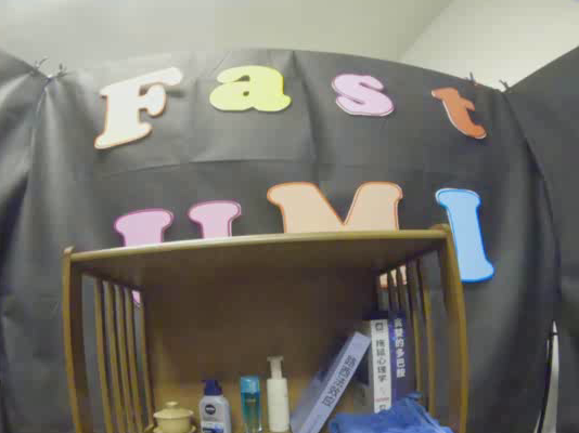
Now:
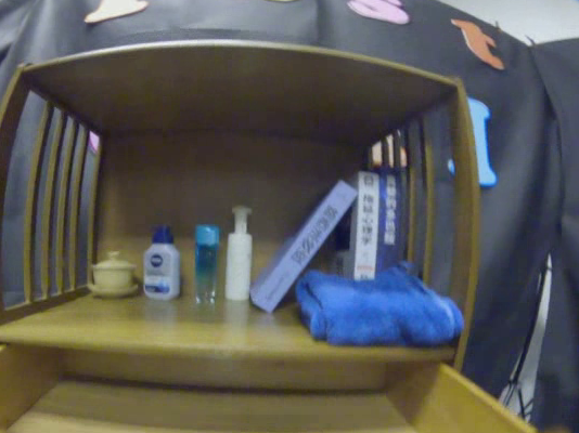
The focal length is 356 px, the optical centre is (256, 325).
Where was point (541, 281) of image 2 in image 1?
[550, 346]
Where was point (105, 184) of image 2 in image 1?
[152, 336]
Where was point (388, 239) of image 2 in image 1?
[399, 373]
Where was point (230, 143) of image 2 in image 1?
[255, 290]
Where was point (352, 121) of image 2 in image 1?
[358, 266]
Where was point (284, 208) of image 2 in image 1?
[310, 346]
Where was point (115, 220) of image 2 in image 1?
[166, 368]
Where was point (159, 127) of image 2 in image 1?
[192, 283]
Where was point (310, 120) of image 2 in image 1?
[322, 270]
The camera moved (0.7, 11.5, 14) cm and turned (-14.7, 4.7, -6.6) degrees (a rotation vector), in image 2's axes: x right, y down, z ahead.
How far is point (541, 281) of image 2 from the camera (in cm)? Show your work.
Match in image 1: (550, 346)
Lens distortion: too large to triangulate
Depth by eye ≈ 80.6 cm
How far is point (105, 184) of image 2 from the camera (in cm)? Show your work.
Match in image 1: (152, 336)
Lens distortion: too large to triangulate
Depth by eye ≈ 61.4 cm
